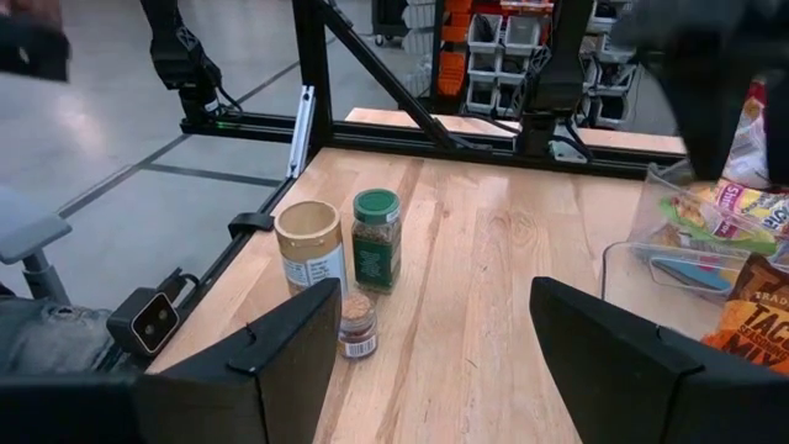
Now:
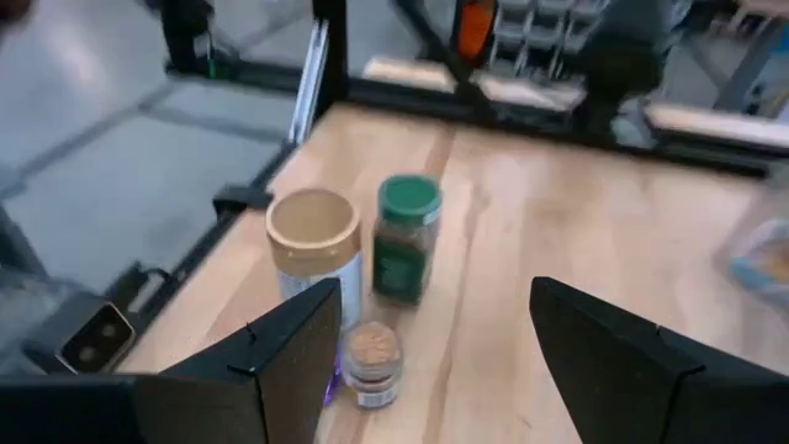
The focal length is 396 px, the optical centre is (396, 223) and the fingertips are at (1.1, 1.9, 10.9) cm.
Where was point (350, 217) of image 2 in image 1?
[333, 218]
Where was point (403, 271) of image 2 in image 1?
[376, 261]
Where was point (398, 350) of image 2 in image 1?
[372, 309]
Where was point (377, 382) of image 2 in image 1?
[358, 335]
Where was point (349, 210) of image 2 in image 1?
[332, 213]
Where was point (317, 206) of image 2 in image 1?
[310, 211]
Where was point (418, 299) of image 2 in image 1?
[390, 283]
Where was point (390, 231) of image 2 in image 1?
[363, 229]
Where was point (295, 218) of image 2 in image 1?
[295, 220]
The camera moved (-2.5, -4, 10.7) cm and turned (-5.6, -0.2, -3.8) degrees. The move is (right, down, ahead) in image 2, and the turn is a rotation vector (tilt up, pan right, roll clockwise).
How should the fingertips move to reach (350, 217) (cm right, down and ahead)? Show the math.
Match in image 1: (333, 218)
Lens distortion: small
Corrected for the turn = (333, 218) rotated by (5.6, 0.2, 3.8) degrees = (336, 175)
Shift in y = 175 − 217 = -42 px
Pixels from centre = 175 − 223 = -48 px
Depth = (focal length × move down − pixels from centre × move ahead) ÷ shift = (396 × (-4) − (-48) × 10.7) ÷ (-42) = (-1584 − (-513.6)) ÷ (-42) = -1070.4 ÷ (-42) = 25.5 cm
Right of the camera = (x − centre x) × depth ÷ focal length = (350 − 396) × 25.5 ÷ 396 = -3.0 cm
Down from the camera = (y − centre y) × depth ÷ focal length = (217 − 223) × 25.5 ÷ 396 = -0.4 cm
From the fingertips = (right, down, depth) − fingertips = (-3.0, -0.4, 25.5) − (1.1, 1.9, 10.9) = (-4.1, -2.3, 14.6) cm
If I closed now, would that point be between the fingertips? no
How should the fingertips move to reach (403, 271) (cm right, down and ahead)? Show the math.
Match in image 1: (376, 261)
Lens distortion: small
Corrected for the turn = (376, 261) rotated by (5.6, 0.2, 3.8) degrees = (376, 221)
Shift in y = 221 − 271 = -50 px
Pixels from centre = 221 − 223 = -2 px
Depth = (focal length × move down − pixels from centre × move ahead) ÷ shift = (396 × (-4) − (-2) × 10.7) ÷ (-50) = (-1584 − (-21.4)) ÷ (-50) = -1562.6 ÷ (-50) = 31.3 cm
Right of the camera = (x − centre x) × depth ÷ focal length = (403 − 396) × 31.3 ÷ 396 = 0.6 cm
Down from the camera = (y − centre y) × depth ÷ focal length = (271 − 223) × 31.3 ÷ 396 = 3.8 cm
From the fingertips = (right, down, depth) − fingertips = (0.6, 3.8, 31.3) − (1.1, 1.9, 10.9) = (-0.5, 1.9, 20.4) cm
If I closed now, would that point be between the fingertips? no
